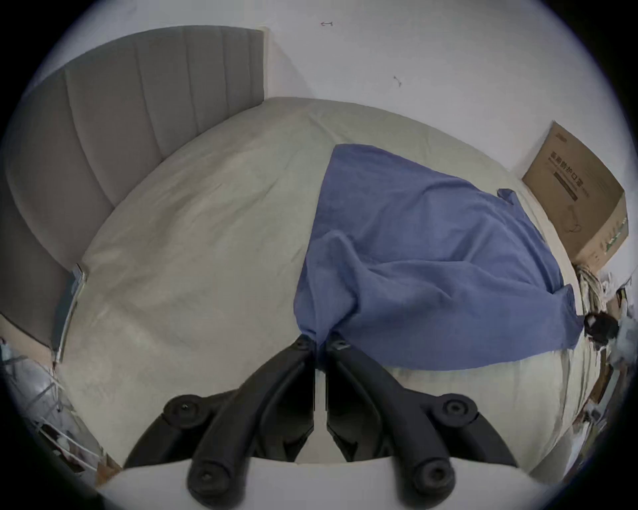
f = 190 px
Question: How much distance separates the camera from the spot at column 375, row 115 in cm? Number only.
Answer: 55.9

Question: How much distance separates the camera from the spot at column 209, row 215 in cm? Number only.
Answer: 21.1

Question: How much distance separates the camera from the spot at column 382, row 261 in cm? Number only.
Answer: 19.3

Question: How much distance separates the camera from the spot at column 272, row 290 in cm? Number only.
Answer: 16.6

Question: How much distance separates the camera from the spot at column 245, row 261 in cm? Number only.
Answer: 18.0

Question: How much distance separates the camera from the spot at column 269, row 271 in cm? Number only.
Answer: 17.6

